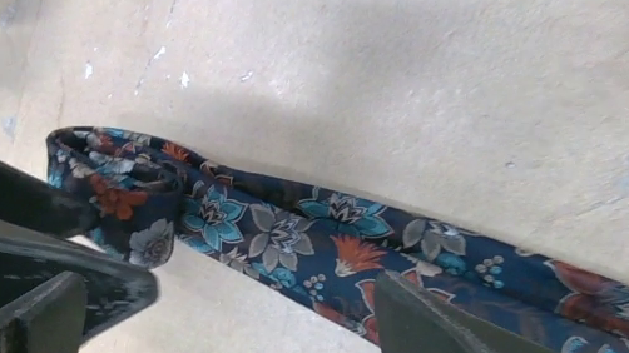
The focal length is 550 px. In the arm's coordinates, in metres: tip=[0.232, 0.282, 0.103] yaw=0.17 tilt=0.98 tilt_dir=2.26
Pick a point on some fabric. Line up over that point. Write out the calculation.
Fabric: at (311, 238)
Where the gripper would land: (349, 252)
Gap right in the picture ≈ -0.015 m
Gap up in the picture ≈ 0.005 m
Picture right, in the arm's axes = (cos(yaw), sin(yaw)) = (cos(0.17), sin(0.17)) = (0.986, 0.169)
Picture up, in the arm's axes = (-sin(yaw), cos(yaw)) = (-0.169, 0.986)
Move = gap right * picture right + gap up * picture up = -0.015 * (0.986, 0.169) + 0.005 * (-0.169, 0.986) = (-0.016, 0.002) m
Target = tip + move = (0.232, 0.282) + (-0.016, 0.002) = (0.216, 0.284) m
Length of the move = sqrt((-0.016)^2 + 0.002^2) = 0.016 m
Lined up to begin with (within 0.02 m)? 0.016 < 0.02, so yes
